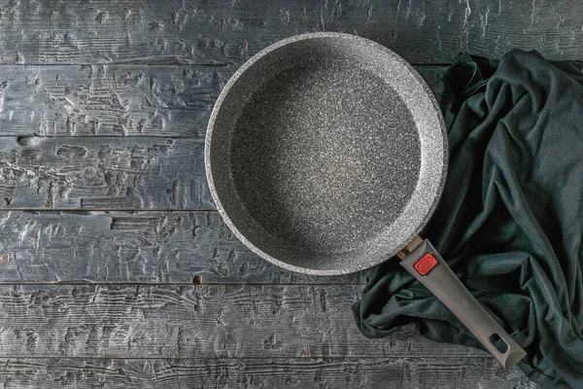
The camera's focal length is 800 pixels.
In this picture, how far from the camera is the pan rim? Round it.
Answer:
87 centimeters
In this picture, how far from the camera is the pan handle located at x=462, y=302? Round it.
Answer:
84 centimeters
In this picture, how far from the camera is the point at x=515, y=321? Round it.
Answer:
89 centimeters
In this picture, how far from the camera is the frying pan located at x=336, y=167? Round it.
Answer:
93 centimeters
